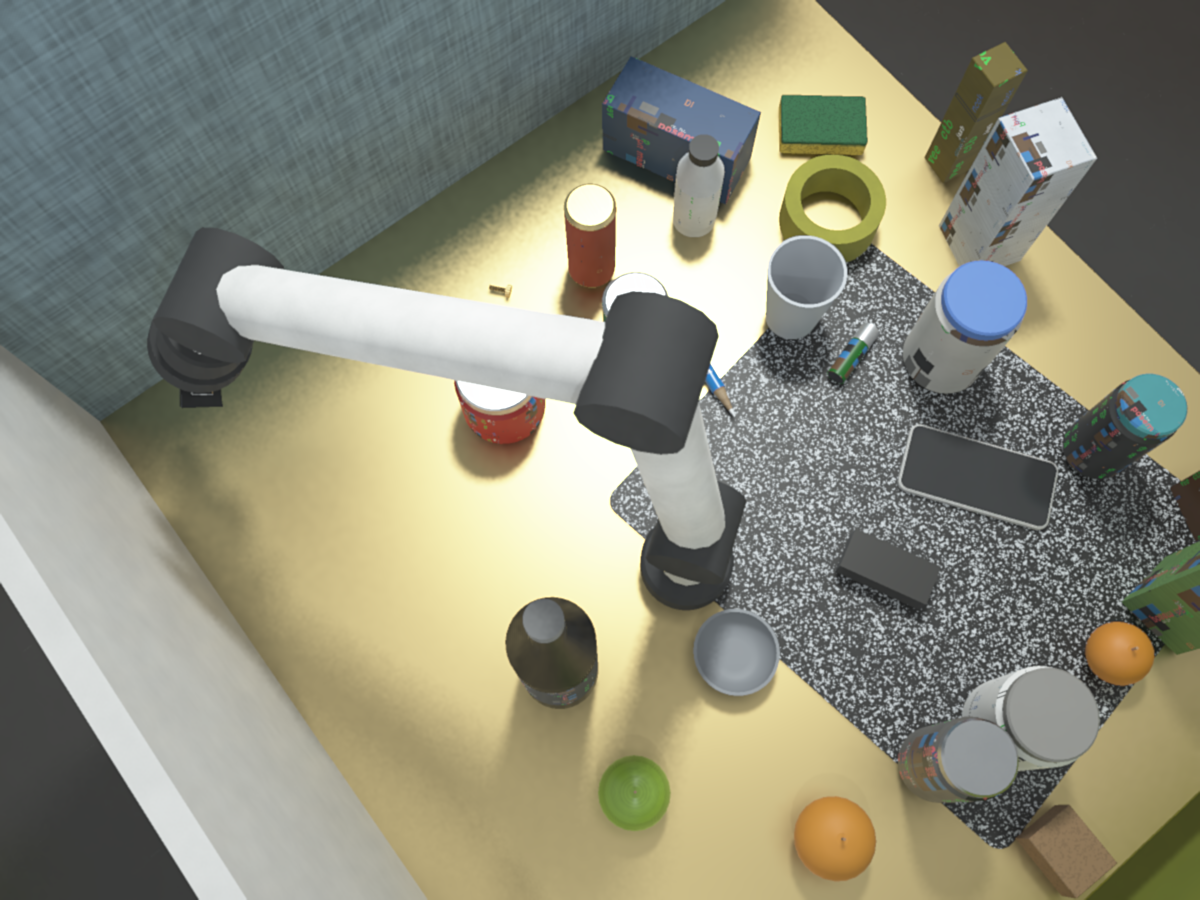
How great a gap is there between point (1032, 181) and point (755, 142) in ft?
1.142

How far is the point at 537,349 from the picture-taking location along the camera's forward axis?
689 mm

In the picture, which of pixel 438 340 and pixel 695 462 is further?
pixel 695 462

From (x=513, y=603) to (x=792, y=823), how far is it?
341 mm

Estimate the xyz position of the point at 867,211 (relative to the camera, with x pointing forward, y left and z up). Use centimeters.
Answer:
(121.9, -29.2, 26.0)

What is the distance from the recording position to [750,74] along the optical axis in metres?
1.314

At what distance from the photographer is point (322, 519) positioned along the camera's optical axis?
1150mm

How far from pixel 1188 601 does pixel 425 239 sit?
0.853m

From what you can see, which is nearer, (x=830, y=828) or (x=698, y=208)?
(x=830, y=828)

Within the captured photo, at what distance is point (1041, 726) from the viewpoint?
958 millimetres

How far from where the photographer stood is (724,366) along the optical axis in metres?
1.200

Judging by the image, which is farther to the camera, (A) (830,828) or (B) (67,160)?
(A) (830,828)

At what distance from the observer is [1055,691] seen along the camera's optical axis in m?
0.967

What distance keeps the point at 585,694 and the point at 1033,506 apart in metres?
0.494

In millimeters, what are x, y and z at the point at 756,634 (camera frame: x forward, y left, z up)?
(1101, -154, -182)

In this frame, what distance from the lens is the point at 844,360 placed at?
3.860 ft

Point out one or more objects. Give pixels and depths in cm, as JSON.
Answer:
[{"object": "phone", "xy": [978, 477], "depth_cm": 114.9}, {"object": "can", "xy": [590, 234], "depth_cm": 111.3}]

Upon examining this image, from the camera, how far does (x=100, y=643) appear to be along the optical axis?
0.668 m
